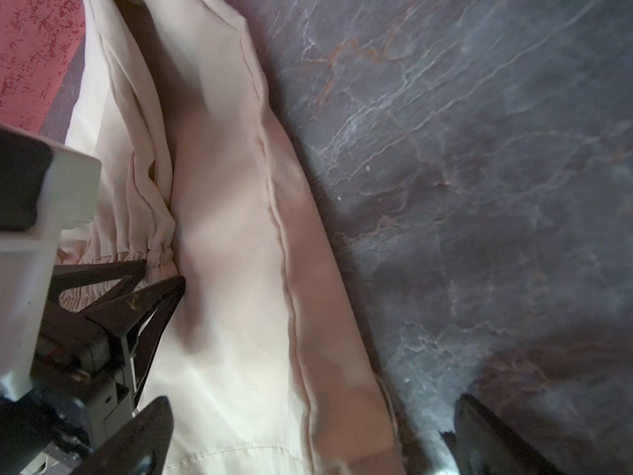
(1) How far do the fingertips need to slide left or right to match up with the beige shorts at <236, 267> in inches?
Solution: left by 1.6 inches
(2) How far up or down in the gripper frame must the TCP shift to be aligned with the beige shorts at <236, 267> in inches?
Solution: up by 0.1 inches
